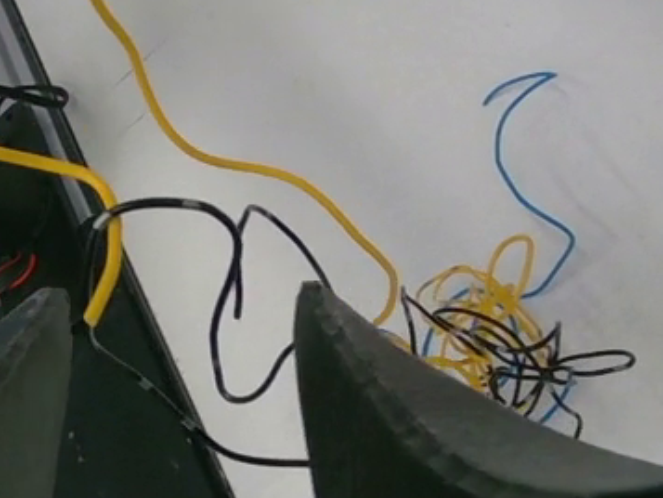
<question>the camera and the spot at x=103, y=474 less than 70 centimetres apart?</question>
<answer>Yep</answer>
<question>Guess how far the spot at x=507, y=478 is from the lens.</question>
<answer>About 6.6 centimetres from the camera.</answer>
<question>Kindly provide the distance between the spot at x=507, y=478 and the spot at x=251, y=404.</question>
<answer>33.7 centimetres</answer>
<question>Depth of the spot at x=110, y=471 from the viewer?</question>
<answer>41.5 centimetres.</answer>
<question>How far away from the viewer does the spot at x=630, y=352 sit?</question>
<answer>Maybe 33.5 centimetres.</answer>
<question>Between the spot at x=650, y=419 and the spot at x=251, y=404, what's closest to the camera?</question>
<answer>The spot at x=650, y=419 is nearer the lens.</answer>
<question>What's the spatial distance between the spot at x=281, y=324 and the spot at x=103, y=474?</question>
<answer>Looks like 12.7 centimetres.</answer>
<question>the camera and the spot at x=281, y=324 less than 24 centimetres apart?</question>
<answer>Nope</answer>
